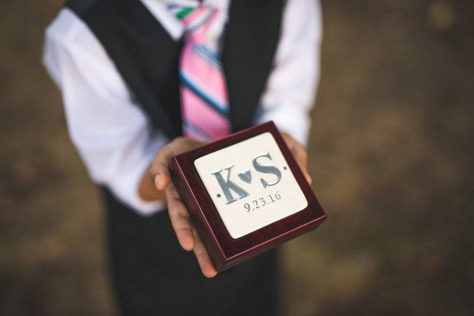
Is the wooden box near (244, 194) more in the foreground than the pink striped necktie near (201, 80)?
Yes.
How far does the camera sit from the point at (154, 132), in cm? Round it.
Approximately 62 cm.
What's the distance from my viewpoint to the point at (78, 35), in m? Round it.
Approximately 0.49 m.
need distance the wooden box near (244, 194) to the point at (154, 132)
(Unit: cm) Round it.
Approximately 25 cm.
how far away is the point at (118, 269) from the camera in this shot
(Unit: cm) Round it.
Approximately 72 cm.
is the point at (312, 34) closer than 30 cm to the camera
No.
